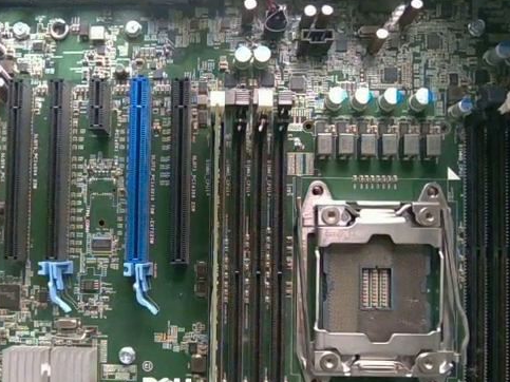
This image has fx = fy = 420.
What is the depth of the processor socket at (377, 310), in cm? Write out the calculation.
True size ≈ 8.3 cm
Endpoints: (376, 376), (379, 203)
Size in the image = √((379 - 376)² + (376 - 203)²) = 173 px
Distance = focal length · true size / size in the image = 420 · 8.3 / 173 = 20.2 cm
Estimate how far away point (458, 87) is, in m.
0.204
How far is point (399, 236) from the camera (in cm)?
19.5
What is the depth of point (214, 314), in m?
0.203
